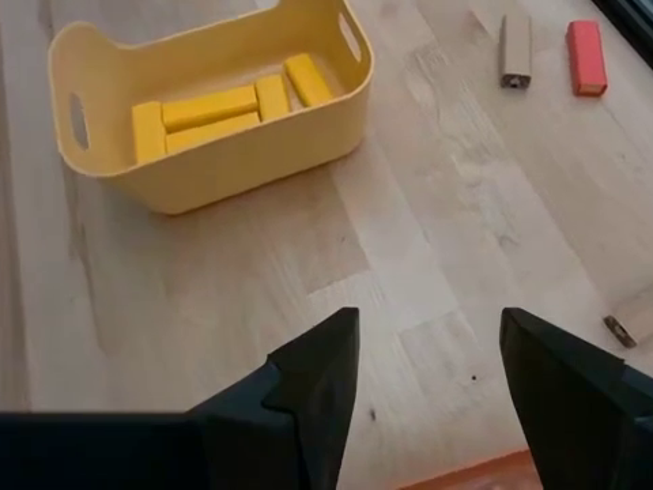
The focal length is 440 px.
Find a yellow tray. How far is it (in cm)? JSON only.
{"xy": [108, 75], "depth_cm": 32.7}
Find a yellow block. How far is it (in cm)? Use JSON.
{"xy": [192, 113], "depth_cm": 34.5}
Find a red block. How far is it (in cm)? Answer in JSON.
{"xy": [582, 36], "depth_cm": 37.9}
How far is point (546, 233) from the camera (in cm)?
31.8
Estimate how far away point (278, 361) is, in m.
0.073
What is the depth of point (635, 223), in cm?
32.1
